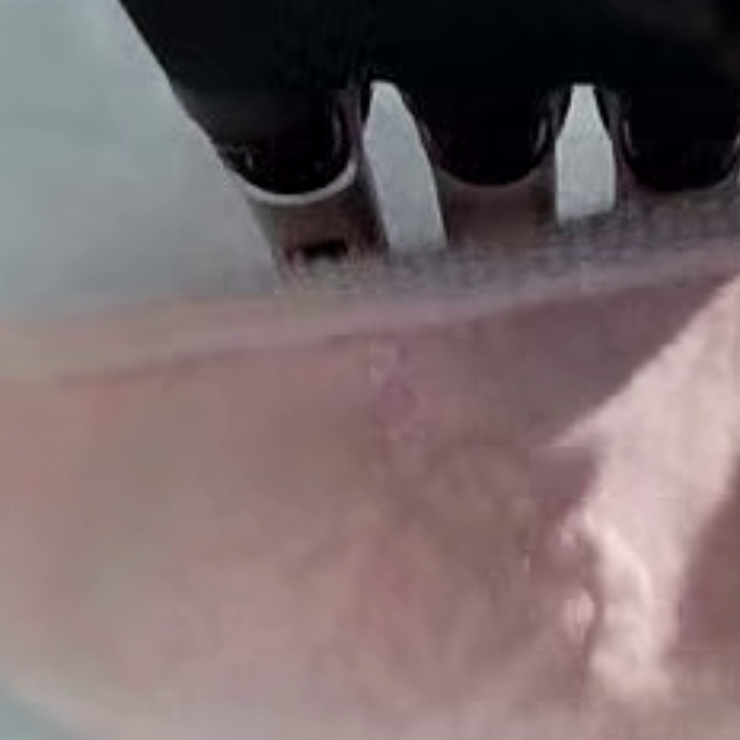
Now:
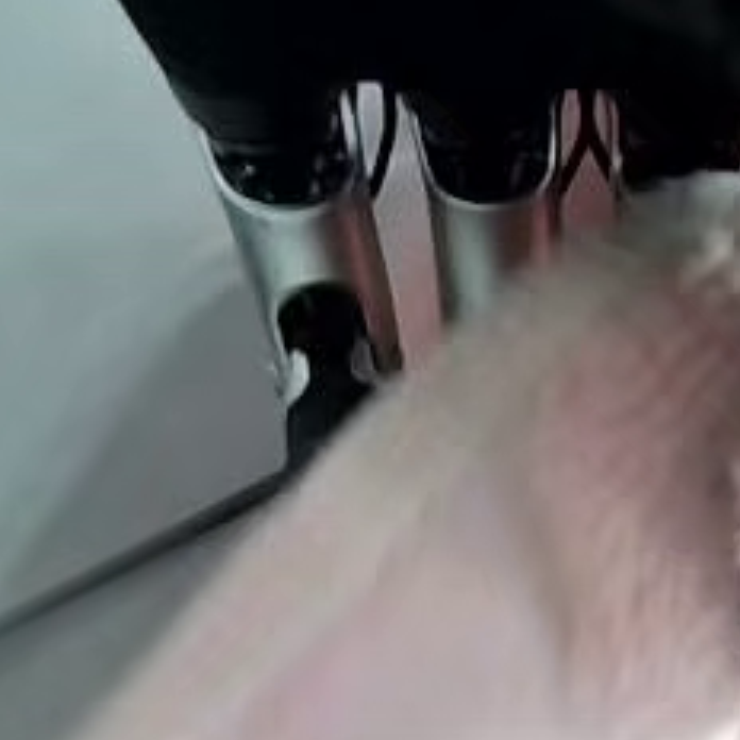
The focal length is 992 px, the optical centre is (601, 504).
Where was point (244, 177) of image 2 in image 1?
on the gripper
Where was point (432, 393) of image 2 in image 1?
moved
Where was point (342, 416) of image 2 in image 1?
moved
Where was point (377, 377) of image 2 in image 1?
moved
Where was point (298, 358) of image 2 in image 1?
moved
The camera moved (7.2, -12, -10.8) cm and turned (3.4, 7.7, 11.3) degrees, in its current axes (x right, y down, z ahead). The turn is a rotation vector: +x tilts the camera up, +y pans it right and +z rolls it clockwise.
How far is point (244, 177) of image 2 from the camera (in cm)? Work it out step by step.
In image 1: it moves with the camera, so can't triangulate
Estimated depth: about 12.1 cm
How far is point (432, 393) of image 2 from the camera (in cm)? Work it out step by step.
In image 1: it moved, so can't triangulate
Estimated depth: about 14.1 cm
